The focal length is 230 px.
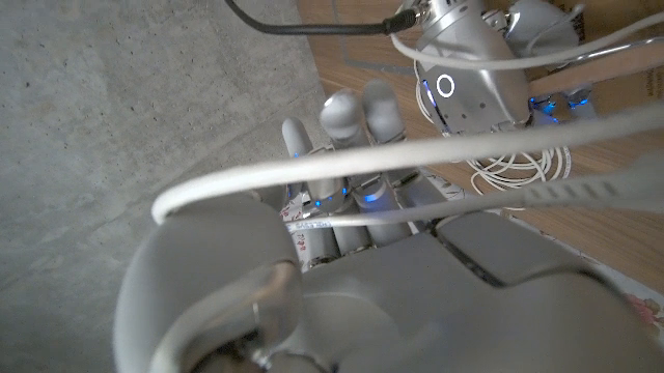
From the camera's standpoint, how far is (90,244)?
75.9 centimetres

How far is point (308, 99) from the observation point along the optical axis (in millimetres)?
931

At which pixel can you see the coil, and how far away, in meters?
(516, 165), 0.423 meters

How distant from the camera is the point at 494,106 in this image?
0.192m

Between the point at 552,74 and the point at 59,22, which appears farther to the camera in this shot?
the point at 59,22

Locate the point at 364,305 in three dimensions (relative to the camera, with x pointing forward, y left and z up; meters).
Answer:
(0.060, -0.010, -0.027)

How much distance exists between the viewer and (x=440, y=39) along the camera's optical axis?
20.8 centimetres

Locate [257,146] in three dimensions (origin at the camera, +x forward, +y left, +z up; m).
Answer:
(0.907, 0.271, 0.166)

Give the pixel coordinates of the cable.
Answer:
[342, 161]

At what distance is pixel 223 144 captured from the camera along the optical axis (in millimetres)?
838

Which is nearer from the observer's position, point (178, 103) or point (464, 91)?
point (464, 91)

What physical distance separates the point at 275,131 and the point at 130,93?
44.1 cm

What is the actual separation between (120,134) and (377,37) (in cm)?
75.9

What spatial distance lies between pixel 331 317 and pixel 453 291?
0.031m

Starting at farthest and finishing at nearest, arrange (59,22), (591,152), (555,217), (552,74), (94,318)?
(94,318) → (59,22) → (555,217) → (591,152) → (552,74)

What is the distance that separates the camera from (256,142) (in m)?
0.898

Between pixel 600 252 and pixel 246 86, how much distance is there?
0.945 metres

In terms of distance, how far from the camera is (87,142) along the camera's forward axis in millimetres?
650

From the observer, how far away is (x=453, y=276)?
0.195ft
